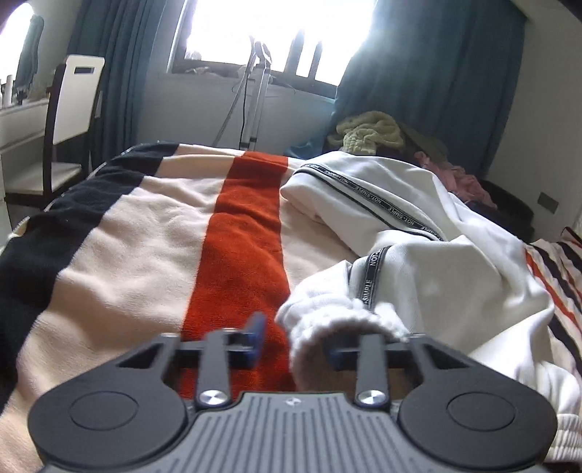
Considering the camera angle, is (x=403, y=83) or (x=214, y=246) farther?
(x=403, y=83)

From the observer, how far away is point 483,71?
1309mm

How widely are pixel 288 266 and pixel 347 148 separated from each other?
1139 millimetres

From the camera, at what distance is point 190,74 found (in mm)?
1337

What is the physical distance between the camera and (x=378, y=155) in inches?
50.66

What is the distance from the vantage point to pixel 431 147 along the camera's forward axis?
1.414m

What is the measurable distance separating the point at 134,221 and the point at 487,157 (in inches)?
95.06

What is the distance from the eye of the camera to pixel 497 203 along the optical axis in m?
1.574

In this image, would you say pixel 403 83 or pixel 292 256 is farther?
pixel 403 83

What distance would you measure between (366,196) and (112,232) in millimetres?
334

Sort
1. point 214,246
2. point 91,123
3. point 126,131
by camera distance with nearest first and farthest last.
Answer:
point 214,246, point 91,123, point 126,131

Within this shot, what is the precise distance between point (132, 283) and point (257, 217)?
20.7cm

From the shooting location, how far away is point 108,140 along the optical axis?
133.3 cm

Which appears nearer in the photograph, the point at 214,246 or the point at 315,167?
the point at 214,246

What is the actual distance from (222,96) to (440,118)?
147.2 cm

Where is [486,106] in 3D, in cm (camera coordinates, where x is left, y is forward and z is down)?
(-149.1, 147.8, -115.4)

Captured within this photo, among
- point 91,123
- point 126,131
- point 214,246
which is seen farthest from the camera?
point 126,131

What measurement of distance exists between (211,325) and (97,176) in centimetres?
32.0

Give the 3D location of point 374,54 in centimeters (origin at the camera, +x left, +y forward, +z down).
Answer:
(-48.6, 127.2, -122.5)

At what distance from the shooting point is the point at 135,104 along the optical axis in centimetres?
130.3

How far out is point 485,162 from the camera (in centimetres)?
174.3

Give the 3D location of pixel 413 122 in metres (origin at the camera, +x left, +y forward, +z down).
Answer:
(-0.798, 1.545, -0.890)

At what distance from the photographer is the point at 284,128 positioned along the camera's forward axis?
1.556 m
